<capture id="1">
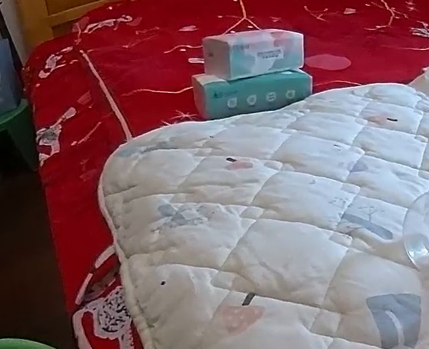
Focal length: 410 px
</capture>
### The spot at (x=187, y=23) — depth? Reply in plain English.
It's roughly 113.0 cm from the lens.

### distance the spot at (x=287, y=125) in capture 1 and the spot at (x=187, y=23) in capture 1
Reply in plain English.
Best guess: 77.7 cm.

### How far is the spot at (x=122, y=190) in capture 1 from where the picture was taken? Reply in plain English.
44.5 cm.

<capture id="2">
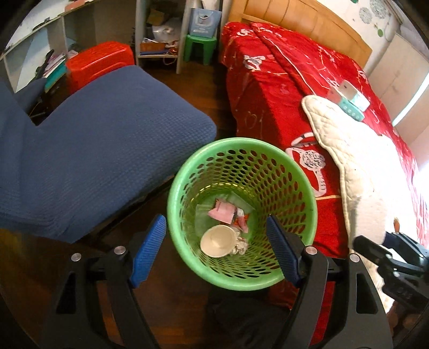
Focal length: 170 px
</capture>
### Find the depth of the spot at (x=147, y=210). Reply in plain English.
The depth is 54.1 cm.

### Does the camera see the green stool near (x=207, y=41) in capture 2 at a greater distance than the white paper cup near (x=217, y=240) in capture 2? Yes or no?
yes

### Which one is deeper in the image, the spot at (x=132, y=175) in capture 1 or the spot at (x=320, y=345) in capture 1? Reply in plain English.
the spot at (x=132, y=175) in capture 1

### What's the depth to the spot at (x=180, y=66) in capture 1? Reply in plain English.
It's about 73.9 cm away.

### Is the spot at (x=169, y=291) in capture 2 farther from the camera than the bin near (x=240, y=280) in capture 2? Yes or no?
yes

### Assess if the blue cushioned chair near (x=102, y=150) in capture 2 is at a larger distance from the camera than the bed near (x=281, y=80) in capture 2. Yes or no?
no

